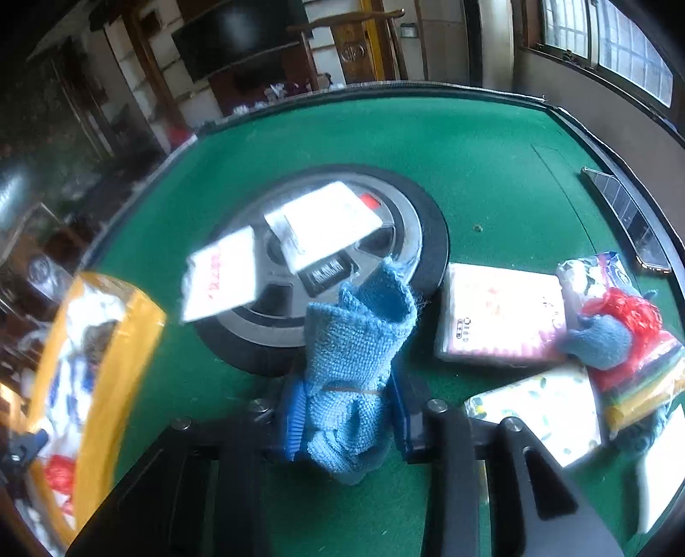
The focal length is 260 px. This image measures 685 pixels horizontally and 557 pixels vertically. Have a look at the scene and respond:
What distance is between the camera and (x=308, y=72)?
68.80 inches

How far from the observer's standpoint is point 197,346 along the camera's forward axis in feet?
0.58

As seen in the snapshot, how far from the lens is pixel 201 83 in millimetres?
1760

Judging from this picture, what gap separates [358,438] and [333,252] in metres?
0.14

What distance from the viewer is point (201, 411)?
0.15 meters

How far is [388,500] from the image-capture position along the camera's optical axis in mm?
103

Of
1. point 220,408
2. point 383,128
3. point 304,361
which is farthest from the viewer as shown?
point 383,128

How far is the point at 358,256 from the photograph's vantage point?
0.637 feet

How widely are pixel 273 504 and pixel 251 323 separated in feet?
0.40

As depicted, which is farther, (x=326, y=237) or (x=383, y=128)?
(x=383, y=128)

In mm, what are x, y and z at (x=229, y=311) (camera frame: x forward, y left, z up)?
(190, 88, -17)

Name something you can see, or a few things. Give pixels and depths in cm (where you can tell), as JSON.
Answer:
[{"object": "colourful pack", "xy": [643, 385]}, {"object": "green table", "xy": [470, 163], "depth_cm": 24.4}, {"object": "light blue cloth", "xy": [355, 355], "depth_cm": 9.0}, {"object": "blue sock", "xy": [617, 325]}, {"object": "phone", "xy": [621, 210]}]

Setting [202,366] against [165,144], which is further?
[165,144]

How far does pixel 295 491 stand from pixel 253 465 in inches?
3.64

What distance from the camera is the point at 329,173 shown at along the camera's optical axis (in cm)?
26.8

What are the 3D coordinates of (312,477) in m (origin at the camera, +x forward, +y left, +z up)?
(0.117, 0.017, -0.102)

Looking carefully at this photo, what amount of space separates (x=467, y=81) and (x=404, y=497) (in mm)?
2228

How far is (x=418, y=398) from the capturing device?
81 mm
